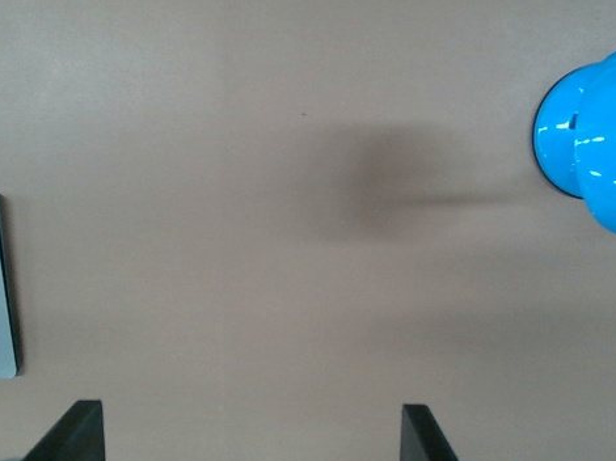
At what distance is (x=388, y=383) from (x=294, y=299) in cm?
14.7

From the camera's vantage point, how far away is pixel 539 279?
566 millimetres

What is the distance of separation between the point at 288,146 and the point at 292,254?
11.7 centimetres

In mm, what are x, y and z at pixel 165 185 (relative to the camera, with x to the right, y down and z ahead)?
(-152, -48, 536)

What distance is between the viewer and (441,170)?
0.54m

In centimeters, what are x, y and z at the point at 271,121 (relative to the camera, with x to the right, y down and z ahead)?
(-3.8, -11.4, 52.8)

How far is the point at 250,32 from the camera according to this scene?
1.678 feet

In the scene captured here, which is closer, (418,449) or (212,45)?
(418,449)

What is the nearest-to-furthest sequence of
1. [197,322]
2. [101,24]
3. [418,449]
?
[418,449], [101,24], [197,322]

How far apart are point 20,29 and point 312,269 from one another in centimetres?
39.2

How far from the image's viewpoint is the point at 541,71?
0.53 m

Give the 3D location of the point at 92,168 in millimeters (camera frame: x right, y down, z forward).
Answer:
(-230, -66, 531)

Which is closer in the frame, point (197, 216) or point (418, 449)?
point (418, 449)

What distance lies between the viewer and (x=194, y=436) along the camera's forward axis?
1.930 ft

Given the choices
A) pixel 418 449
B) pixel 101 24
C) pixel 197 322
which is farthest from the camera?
pixel 197 322

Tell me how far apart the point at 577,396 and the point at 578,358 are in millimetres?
47

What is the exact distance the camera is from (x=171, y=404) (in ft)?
1.90

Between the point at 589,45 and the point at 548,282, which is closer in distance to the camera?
the point at 589,45

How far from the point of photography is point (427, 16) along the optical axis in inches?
20.24

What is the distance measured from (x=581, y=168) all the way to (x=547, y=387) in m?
0.36

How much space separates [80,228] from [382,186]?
329 mm

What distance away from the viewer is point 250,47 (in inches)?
20.24

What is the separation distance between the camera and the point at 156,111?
1.714 ft
